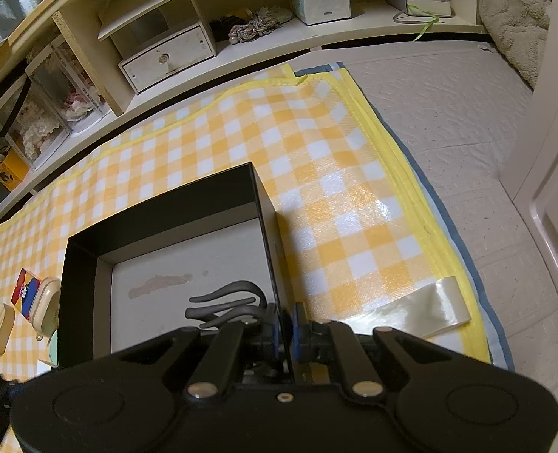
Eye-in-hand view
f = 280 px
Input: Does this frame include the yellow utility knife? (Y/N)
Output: N
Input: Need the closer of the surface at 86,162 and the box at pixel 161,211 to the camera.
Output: Pretty sure it's the box at pixel 161,211.
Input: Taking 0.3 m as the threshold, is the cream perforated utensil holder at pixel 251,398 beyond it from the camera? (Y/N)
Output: I can't find the cream perforated utensil holder in this picture.
